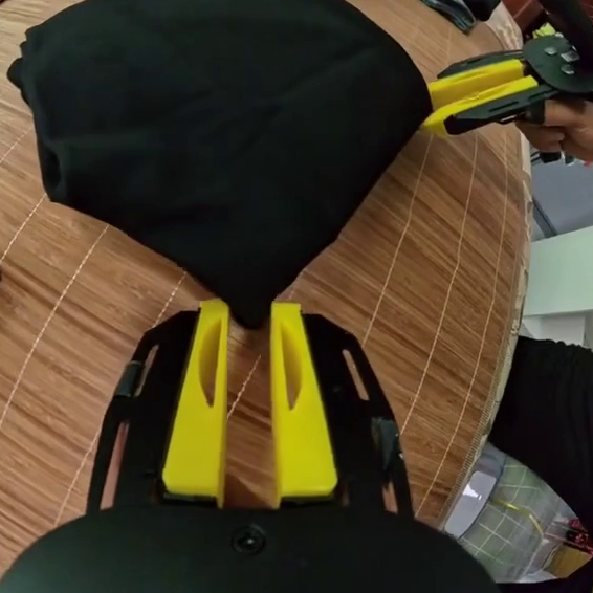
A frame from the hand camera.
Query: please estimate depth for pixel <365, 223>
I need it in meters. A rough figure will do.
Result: roughly 0.23 m
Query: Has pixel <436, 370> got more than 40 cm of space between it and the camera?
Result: nope
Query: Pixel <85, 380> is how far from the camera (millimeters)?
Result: roughly 139 mm
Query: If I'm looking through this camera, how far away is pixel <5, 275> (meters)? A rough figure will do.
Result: roughly 0.12 m
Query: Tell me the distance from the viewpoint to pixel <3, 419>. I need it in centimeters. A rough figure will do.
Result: roughly 11 cm
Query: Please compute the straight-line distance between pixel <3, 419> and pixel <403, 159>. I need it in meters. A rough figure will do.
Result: roughly 0.38 m
